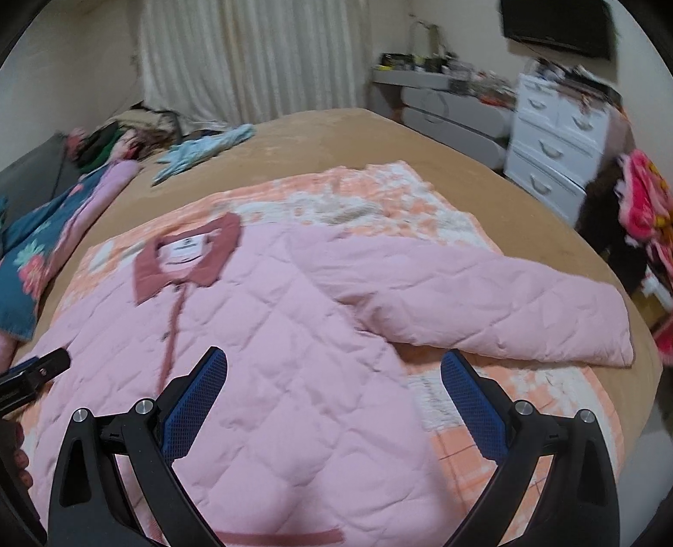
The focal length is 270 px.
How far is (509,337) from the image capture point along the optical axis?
234 mm

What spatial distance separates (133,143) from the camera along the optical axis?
1.38 meters

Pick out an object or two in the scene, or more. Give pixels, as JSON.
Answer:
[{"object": "bright pink cloth", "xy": [646, 209]}]

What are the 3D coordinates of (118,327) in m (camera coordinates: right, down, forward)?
(-0.346, 0.084, 0.307)

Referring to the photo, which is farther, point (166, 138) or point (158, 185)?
point (166, 138)

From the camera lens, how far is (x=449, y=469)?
17.5 centimetres

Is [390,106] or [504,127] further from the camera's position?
[390,106]

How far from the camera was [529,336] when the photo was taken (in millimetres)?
232

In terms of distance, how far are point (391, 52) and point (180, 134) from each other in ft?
7.56

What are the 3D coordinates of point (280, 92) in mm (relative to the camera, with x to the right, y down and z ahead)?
(-541, -1774, 2111)

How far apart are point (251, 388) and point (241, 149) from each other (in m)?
1.01

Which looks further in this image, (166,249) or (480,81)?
(480,81)

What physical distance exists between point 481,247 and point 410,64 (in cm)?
266.7

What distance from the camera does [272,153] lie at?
0.84m

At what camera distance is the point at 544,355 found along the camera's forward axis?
0.721 ft

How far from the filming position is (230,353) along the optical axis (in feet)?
0.89

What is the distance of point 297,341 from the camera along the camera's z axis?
0.27m

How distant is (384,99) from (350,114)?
162.5 centimetres
